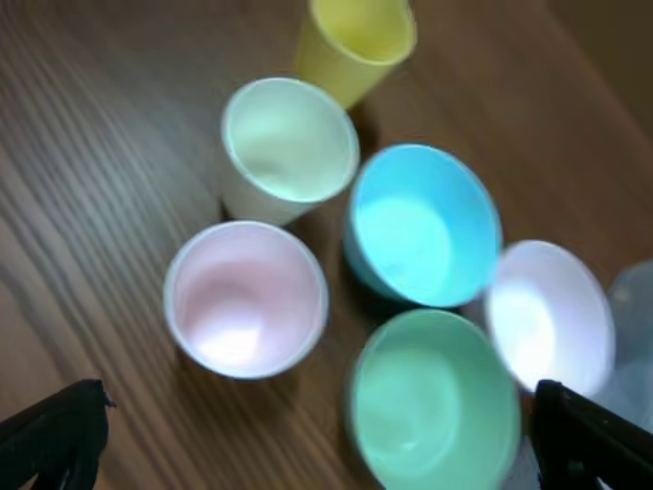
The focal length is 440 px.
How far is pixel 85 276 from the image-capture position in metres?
0.264

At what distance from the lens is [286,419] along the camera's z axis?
0.927ft

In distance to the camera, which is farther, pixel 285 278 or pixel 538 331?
pixel 538 331

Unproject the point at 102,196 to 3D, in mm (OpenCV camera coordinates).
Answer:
(-143, -31, 281)

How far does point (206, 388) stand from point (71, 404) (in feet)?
0.655

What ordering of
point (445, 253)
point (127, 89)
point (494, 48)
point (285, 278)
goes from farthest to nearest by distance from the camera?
point (494, 48), point (445, 253), point (127, 89), point (285, 278)

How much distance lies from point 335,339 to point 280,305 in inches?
2.32

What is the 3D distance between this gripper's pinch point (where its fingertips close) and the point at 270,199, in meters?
0.160

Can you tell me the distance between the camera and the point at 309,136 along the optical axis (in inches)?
11.46

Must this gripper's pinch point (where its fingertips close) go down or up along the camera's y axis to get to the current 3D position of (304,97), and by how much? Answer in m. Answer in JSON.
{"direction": "up", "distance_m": 0.124}

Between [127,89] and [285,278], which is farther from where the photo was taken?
[127,89]

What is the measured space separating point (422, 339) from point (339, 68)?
0.642 ft

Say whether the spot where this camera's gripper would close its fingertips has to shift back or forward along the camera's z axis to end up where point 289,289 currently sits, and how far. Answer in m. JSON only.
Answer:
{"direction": "forward", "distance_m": 0.162}

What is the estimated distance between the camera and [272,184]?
325mm

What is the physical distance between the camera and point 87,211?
0.275m

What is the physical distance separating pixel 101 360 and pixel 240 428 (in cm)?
9.2

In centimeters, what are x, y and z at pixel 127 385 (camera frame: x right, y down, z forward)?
(-11.7, 8.3, 25.6)

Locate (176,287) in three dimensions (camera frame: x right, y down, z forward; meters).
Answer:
(-0.070, 0.020, 0.206)

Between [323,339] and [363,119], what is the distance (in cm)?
18.9

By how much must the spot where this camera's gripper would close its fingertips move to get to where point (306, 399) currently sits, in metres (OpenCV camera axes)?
(-0.011, 0.068, 0.196)

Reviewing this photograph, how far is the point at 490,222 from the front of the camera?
333mm

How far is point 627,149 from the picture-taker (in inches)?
19.56

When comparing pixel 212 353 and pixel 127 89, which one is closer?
pixel 212 353

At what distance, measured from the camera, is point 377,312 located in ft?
1.074

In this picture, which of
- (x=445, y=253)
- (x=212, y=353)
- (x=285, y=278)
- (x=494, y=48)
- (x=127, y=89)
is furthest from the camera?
(x=494, y=48)

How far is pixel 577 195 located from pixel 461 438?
27.9 centimetres

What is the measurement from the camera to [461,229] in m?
0.354
